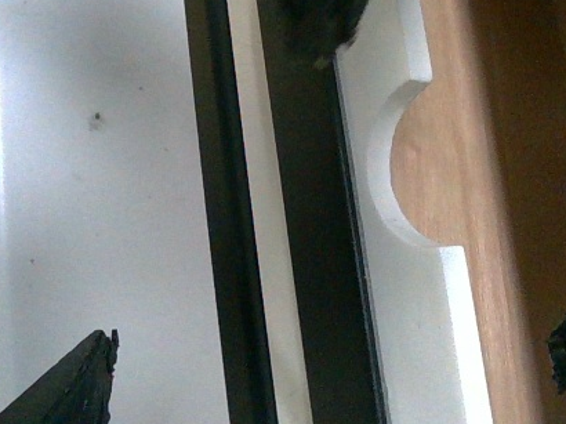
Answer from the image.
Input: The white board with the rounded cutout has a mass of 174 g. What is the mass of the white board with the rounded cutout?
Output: 174 g
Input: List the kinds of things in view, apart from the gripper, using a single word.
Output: Panels
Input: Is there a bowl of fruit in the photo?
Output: No, there isn't.
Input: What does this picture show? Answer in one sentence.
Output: A close-up of a pale panel beside black and cream strips, a white board with a rounded cutout, and a brown wood-like surface, with dark gripper parts at the edges.
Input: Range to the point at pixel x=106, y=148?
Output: 11.5 inches
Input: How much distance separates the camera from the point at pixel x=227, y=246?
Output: 5.4 inches
